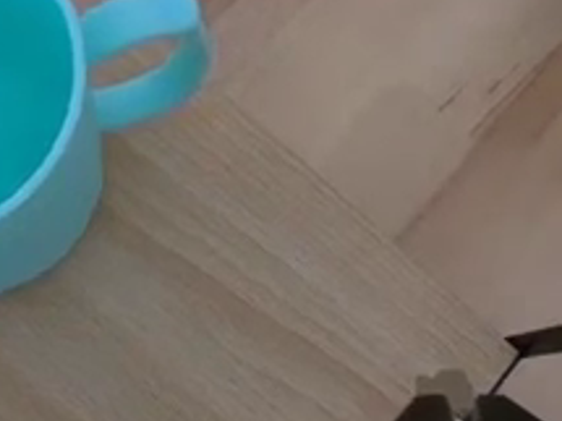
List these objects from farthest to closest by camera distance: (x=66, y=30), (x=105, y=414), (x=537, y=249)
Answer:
1. (x=537, y=249)
2. (x=105, y=414)
3. (x=66, y=30)

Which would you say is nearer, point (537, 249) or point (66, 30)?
point (66, 30)

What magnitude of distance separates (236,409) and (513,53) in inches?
8.06

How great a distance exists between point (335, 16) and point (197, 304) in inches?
5.83

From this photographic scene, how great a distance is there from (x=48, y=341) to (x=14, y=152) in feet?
0.20

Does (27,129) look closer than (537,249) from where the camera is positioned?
Yes

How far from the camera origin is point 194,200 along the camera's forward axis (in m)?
0.30

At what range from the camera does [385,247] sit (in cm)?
30.7

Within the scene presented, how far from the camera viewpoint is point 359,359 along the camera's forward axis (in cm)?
29.5

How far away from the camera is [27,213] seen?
209 mm

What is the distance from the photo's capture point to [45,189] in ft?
0.68

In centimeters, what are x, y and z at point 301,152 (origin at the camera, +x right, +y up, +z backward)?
(1.0, 2.3, -35.5)

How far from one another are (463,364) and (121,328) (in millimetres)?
121

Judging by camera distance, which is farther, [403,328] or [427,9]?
[427,9]

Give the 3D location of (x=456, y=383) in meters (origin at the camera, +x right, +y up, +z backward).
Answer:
(0.063, -0.062, -0.296)

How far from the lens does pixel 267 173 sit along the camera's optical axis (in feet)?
1.01

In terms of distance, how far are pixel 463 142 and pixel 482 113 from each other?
0.054 feet

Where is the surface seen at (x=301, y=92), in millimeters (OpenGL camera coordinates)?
(10, 48, -361)

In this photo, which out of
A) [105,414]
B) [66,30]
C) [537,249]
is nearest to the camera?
[66,30]

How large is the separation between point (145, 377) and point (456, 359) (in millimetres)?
109

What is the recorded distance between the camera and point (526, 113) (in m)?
0.37

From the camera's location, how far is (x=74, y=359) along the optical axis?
28.4cm

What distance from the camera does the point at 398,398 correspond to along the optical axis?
0.29 metres
